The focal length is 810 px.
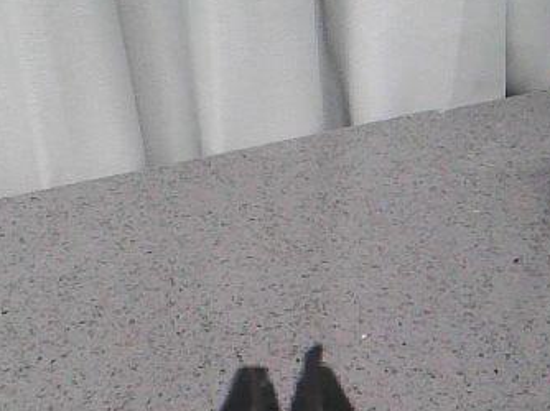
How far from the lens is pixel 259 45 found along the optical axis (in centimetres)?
53.6

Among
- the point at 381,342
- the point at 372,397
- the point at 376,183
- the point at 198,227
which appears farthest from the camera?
the point at 376,183

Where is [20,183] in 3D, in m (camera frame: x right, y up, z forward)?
(-0.166, 0.015, 0.532)

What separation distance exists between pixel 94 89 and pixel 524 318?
0.285 m

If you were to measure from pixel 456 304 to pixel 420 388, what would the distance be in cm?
6.5

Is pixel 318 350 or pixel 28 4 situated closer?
pixel 318 350

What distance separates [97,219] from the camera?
1.648 ft

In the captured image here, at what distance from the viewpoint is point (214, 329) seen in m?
0.423

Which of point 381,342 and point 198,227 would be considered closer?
point 381,342

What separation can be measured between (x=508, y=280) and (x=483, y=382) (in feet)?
0.264

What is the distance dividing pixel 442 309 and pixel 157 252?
166 mm

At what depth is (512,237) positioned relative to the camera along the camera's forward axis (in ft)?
1.582

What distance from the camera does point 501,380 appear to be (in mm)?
391

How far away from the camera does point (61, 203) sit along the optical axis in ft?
1.697

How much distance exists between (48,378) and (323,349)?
0.444 feet

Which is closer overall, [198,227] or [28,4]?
[28,4]

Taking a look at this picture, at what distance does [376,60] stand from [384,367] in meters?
0.255

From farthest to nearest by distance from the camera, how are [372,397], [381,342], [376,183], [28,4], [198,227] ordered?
[376,183] → [198,227] → [28,4] → [381,342] → [372,397]

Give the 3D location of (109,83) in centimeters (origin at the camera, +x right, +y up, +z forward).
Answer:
(-10.3, 7.6, 50.6)

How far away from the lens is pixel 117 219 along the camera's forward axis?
50.2 centimetres

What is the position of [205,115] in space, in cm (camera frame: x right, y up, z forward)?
(-4.8, 6.1, 55.4)

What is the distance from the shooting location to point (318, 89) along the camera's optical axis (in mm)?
584

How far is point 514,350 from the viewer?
407 millimetres
